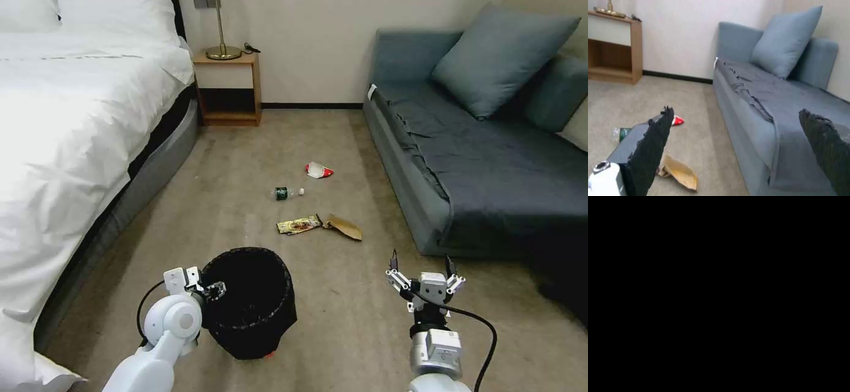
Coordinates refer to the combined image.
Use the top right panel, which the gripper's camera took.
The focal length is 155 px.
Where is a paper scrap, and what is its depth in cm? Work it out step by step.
Position in the image: (680, 171)
Edge pixels: (662, 164), (697, 181)
Apparent span = √((697 − 662)² + (181 − 164)²) = 39 px
True span ≈ 16.4 cm
Depth = focal length × true span ÷ apparent span = 155 × 16.4 ÷ 39 = 65.2 cm
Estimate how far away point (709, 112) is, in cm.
131.8
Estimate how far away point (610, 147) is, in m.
0.783
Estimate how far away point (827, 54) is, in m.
1.164
